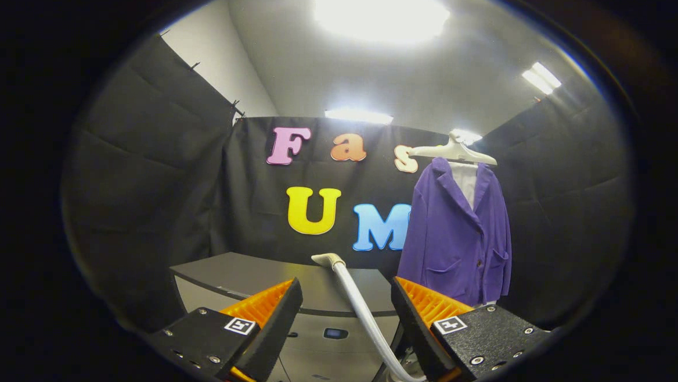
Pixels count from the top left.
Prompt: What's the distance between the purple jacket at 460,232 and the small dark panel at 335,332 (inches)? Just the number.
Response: 18.1

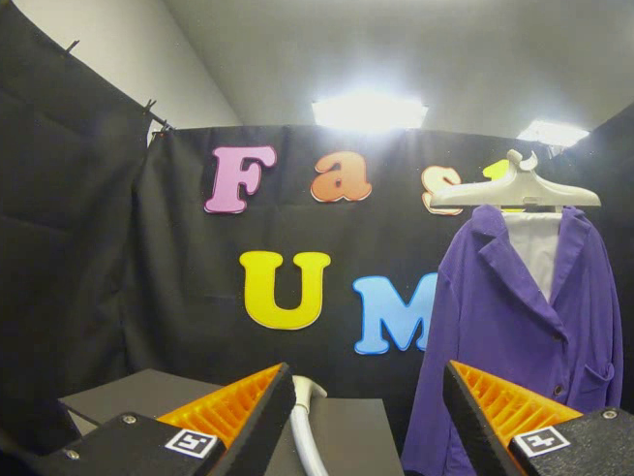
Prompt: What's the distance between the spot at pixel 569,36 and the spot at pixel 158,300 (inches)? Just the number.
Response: 117.6

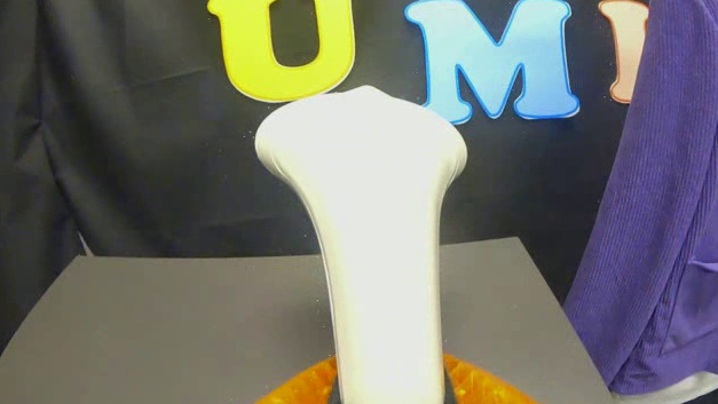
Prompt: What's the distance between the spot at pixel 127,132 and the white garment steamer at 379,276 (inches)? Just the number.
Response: 30.6

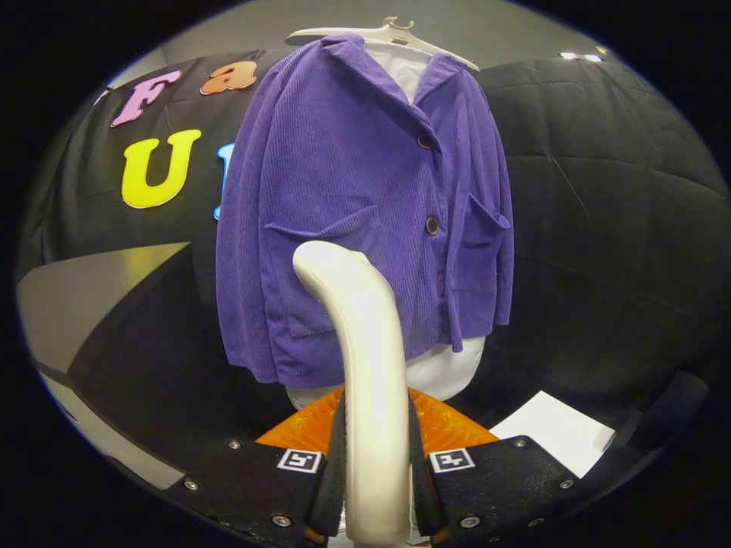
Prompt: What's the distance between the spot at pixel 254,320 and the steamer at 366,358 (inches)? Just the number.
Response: 7.3

